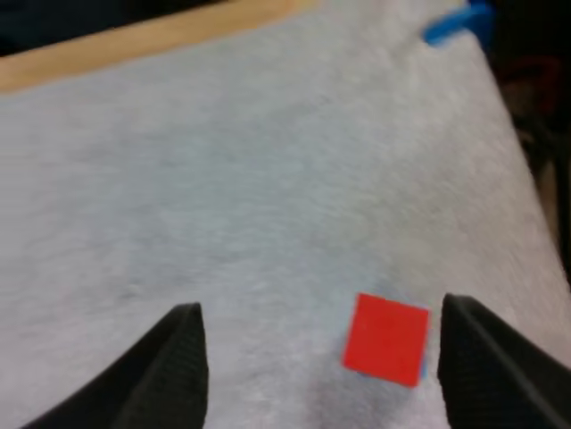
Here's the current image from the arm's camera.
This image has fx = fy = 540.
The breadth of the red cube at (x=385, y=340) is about 0.039 m.
